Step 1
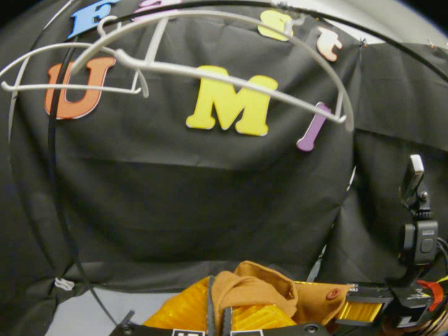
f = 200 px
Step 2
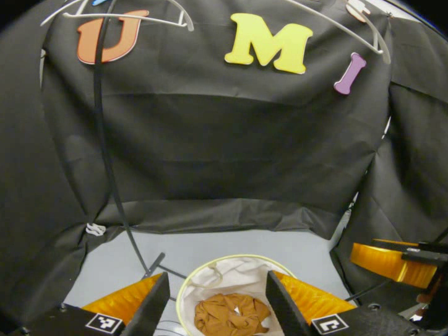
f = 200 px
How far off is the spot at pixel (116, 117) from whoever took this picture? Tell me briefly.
About 0.687 m.
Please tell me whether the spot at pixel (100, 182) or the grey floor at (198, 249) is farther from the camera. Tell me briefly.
It would be the grey floor at (198, 249).
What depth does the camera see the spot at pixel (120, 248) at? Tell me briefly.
1.055 m from the camera.
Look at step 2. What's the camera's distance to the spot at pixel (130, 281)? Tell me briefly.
0.875 m from the camera.
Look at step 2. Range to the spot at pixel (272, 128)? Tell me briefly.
Maybe 0.812 m.
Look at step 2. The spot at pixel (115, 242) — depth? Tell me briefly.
About 1.083 m.
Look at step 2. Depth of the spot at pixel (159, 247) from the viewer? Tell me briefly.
I'd say 1.102 m.
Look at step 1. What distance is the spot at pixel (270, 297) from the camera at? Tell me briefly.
The camera is 0.094 m from the spot at pixel (270, 297).
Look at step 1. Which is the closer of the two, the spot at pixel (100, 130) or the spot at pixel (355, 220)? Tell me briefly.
the spot at pixel (100, 130)
